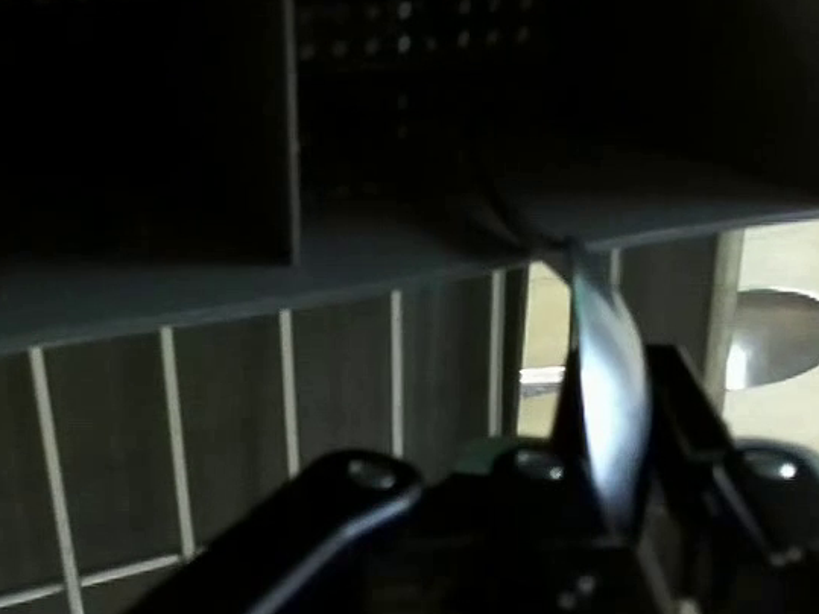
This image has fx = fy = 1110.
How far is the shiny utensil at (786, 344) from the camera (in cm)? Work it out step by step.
Actual size ≈ 3.4 cm
Opposite edges: (786, 289), (786, 379)
Size in the image = 379 - 289 = 90 px
Depth = focal length · actual size / size in the image = 1110 · 3.4 / 90 = 41.9 cm
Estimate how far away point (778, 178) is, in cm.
20.8
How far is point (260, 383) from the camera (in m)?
0.286
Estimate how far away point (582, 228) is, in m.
0.188
